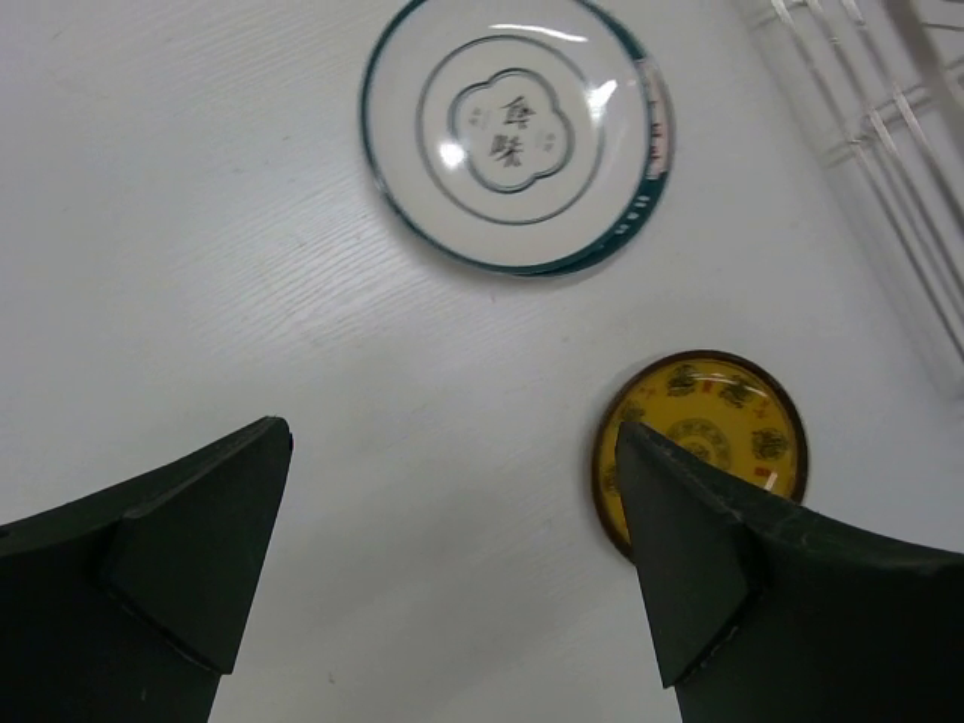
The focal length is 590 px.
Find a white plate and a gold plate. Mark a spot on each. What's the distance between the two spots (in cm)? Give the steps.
White plate: at (506, 131), depth ~ 36.7 cm
Gold plate: at (714, 402), depth ~ 38.9 cm
Offset in the image plane ~ 21.9 cm
Depth offset = 38.9 - 36.7 = 2.2 cm
Distance = sqrt(offset in the image plane**2 + depth offset**2) = sqrt(21.9**2 + 2.2**2) = 22.0 cm
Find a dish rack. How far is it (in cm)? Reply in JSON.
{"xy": [868, 71], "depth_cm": 41.5}
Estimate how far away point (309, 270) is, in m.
0.370
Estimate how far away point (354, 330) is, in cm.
37.3
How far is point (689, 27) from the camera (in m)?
0.400
